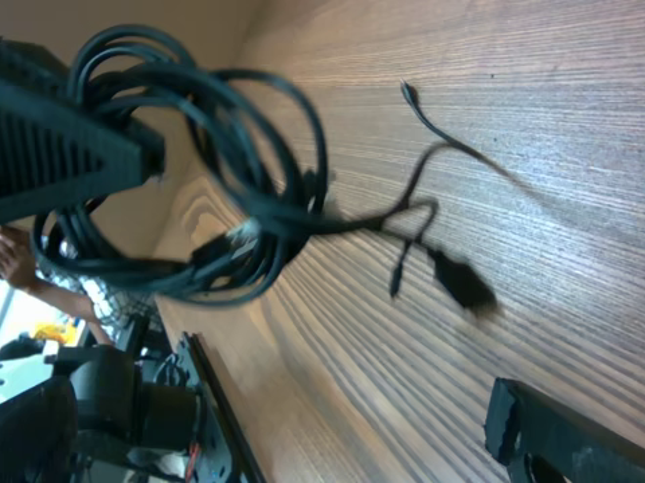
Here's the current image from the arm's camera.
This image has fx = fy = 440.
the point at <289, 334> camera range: 40.3 cm
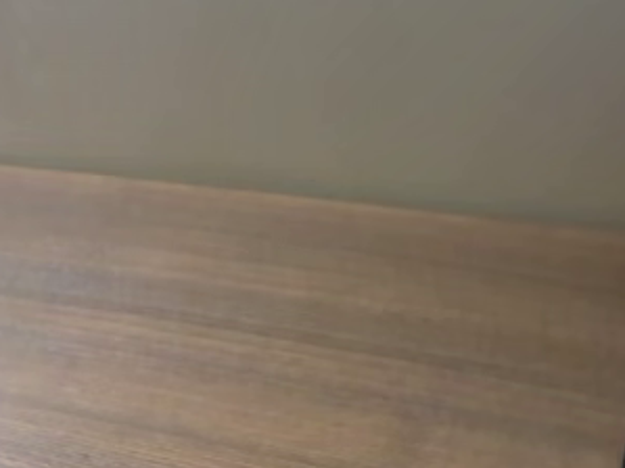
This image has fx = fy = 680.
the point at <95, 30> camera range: 64.7 cm
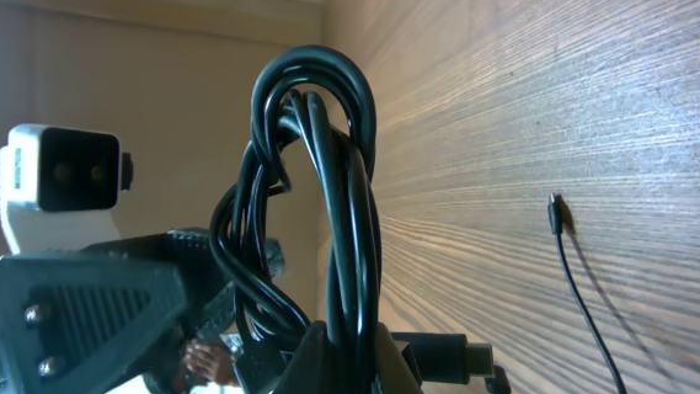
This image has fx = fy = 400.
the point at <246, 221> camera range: 13.1 cm
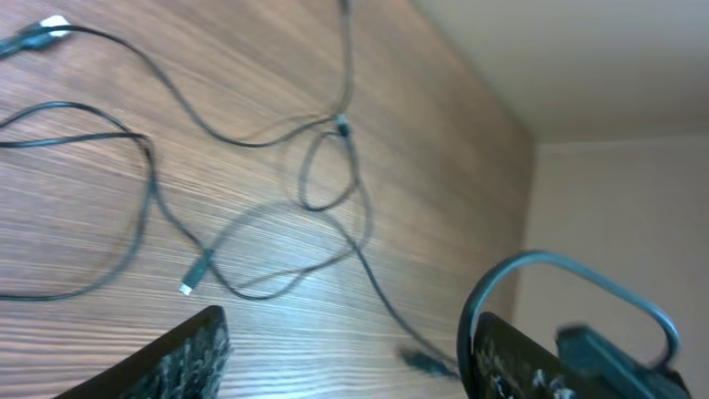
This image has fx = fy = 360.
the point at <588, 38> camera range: 56.8 cm
